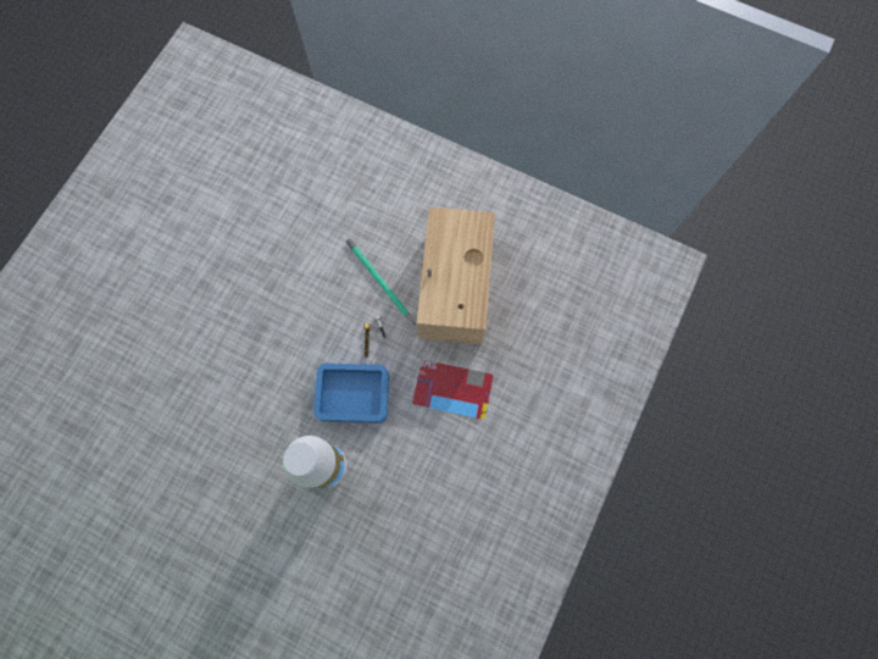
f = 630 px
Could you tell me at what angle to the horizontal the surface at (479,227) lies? Around 0 deg
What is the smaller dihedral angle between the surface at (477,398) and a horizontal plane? Around 0 deg
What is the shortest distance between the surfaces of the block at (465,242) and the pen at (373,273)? Around 0.5 cm
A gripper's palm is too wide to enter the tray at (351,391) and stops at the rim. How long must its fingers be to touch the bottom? Around 1.4 cm
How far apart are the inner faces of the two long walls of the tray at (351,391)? Around 5.1 cm
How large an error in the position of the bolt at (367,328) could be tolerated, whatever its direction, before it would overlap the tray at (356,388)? Around 1.1 cm
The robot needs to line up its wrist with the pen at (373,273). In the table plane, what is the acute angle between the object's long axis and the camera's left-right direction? Around 52 deg
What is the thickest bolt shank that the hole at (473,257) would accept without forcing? Around 2.2 cm
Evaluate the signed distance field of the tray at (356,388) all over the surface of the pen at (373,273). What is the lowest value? Around 6.3 cm
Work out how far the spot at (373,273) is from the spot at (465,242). Around 12.4 cm
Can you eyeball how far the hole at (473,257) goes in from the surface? Around 0.9 cm
